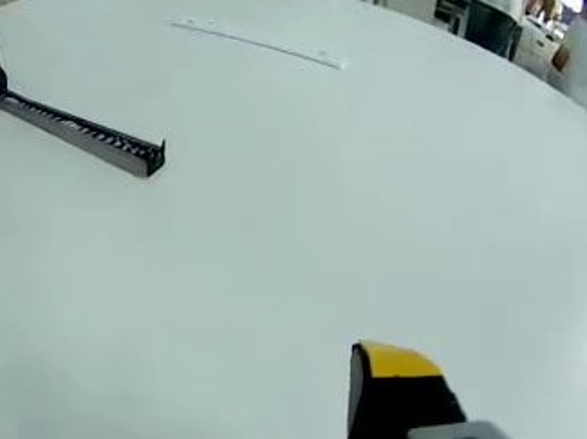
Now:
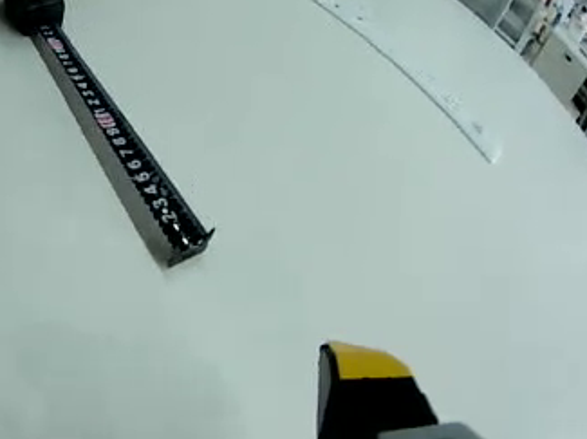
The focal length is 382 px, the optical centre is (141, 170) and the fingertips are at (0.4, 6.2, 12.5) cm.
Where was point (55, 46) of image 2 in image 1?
[12, 101]
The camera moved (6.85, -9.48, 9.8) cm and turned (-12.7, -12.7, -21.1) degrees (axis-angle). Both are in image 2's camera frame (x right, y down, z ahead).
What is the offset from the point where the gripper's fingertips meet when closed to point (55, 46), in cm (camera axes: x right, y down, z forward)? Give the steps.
Same point in image 1: (12, 101)
Lens distortion: small
With the camera's turn undone = (12, 101) rotated by (12.7, 12.7, 21.1) degrees = (143, -14)
Shift in x = 143 - 55 = 88 px
Pixels from centre = 143 - 141 = 2 px
Depth = (focal length * move right - pixels from centre * move ahead) / shift = (382 * 6.85 - 2 * 9.8) / 88 = (2616.7 - 19.6) / 88 = 2597.1 / 88 = 29.5 cm
Right of the camera ≈ -7.0 cm
Down from the camera ≈ -10.1 cm
From the fingertips = (right, down, depth) - fingertips = (-7.0, -10.1, 29.5) - (0.4, 6.2, 12.5) = (-7.4, -16.3, 17.0) cm
Is that point where the fingertips would close? no
